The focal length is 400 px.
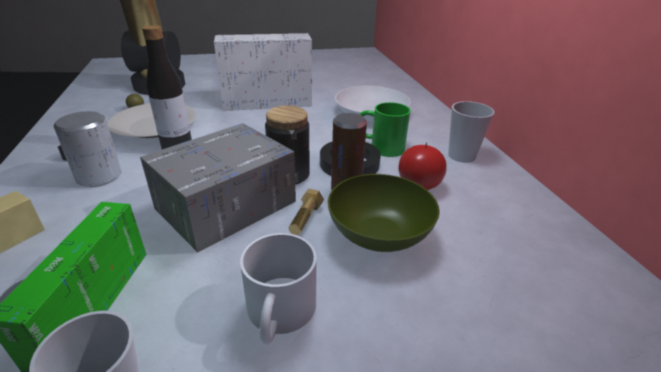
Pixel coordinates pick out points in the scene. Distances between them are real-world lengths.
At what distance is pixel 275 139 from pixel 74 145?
318 millimetres

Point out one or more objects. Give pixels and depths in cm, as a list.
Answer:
- mug (389, 128): 75.1 cm
- bowl (368, 99): 100.3 cm
- ball (134, 100): 91.7 cm
- box (220, 183): 52.5 cm

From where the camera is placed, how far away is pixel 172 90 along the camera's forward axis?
2.315ft

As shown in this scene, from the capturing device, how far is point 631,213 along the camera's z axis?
55.5 cm

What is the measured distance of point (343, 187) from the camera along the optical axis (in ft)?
1.998

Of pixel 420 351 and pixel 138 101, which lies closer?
pixel 420 351

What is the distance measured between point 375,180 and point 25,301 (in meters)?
0.456

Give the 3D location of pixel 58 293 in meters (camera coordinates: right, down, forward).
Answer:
(-0.264, 0.104, 0.384)

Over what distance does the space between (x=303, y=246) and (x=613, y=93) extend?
0.488 meters

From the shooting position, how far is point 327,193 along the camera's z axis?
0.677 metres

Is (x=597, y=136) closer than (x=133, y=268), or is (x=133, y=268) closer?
(x=133, y=268)

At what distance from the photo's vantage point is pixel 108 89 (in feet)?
3.454

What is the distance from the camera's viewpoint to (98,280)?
44.3 cm

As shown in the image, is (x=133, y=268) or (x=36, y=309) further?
(x=133, y=268)

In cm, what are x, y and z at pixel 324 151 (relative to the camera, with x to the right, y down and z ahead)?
(-1.2, -6.5, 74.8)

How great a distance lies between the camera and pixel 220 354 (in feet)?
1.384

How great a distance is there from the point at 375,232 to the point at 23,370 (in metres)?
0.433

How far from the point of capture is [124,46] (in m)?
0.977
